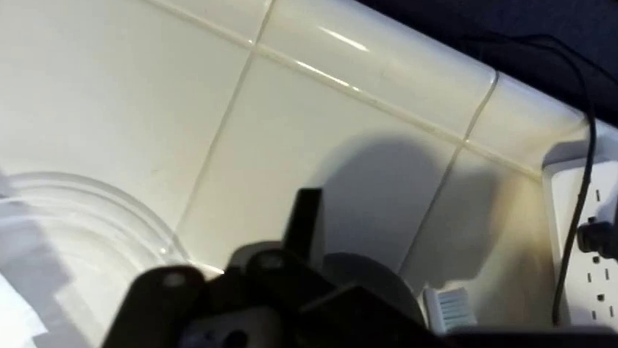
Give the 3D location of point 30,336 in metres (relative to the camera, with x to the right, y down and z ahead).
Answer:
(-0.172, 0.101, 0.362)

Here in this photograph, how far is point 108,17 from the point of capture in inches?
13.60

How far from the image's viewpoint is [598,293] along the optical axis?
362 mm

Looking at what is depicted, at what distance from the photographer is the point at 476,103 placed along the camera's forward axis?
354 mm

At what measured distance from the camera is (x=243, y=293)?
11.5cm

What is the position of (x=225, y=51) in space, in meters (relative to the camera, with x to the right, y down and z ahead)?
(-0.052, -0.078, 0.349)

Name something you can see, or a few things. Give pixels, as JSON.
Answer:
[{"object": "mug", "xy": [373, 278]}]

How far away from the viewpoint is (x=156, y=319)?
101 mm

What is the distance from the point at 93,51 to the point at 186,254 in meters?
0.144

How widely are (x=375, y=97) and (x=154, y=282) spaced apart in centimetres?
26.5

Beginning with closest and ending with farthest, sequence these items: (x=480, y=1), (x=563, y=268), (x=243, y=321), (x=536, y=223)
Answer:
(x=243, y=321) < (x=563, y=268) < (x=536, y=223) < (x=480, y=1)

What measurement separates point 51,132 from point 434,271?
272mm

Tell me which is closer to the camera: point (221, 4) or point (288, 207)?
point (221, 4)

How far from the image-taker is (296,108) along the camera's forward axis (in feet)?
1.171

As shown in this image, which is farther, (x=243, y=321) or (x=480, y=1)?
(x=480, y=1)

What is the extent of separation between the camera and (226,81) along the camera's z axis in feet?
1.160

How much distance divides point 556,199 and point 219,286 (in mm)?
293

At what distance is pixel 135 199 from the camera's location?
1.222ft
